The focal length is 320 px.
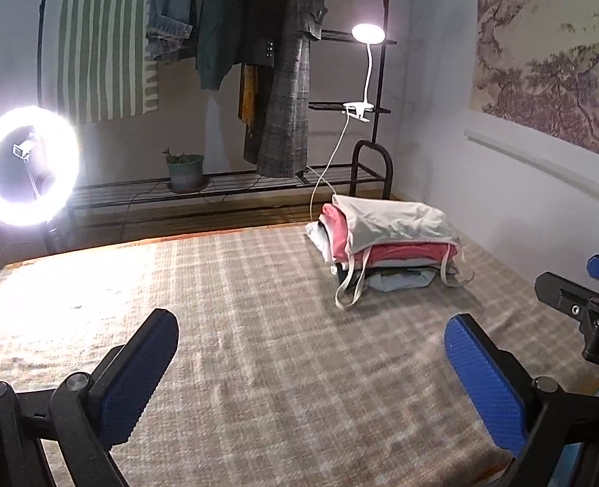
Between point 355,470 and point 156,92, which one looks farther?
point 156,92

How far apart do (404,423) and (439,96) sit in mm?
1528

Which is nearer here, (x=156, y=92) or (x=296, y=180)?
(x=156, y=92)

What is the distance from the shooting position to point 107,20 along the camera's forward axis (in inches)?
31.41

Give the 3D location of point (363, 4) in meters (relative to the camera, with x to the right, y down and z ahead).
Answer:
(0.342, -1.291, 1.389)

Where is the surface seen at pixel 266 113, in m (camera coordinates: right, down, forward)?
(-0.117, -0.447, 1.055)

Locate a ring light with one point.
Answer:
[27, 166]

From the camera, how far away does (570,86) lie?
2.298ft

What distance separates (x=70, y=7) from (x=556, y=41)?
69.00 inches

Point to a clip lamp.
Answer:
[368, 35]

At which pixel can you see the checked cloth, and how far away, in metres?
[255, 342], 0.453 metres

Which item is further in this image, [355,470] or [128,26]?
[128,26]

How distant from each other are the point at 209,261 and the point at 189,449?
39.5cm

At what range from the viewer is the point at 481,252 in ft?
2.316

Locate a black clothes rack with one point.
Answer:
(384,74)

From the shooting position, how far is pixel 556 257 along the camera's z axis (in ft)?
2.974

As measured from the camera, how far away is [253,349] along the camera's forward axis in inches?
17.36

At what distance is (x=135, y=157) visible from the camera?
1.457 m

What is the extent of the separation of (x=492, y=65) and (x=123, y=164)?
5.862 ft

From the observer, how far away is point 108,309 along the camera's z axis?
1.593ft

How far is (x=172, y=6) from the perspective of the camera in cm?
70.4
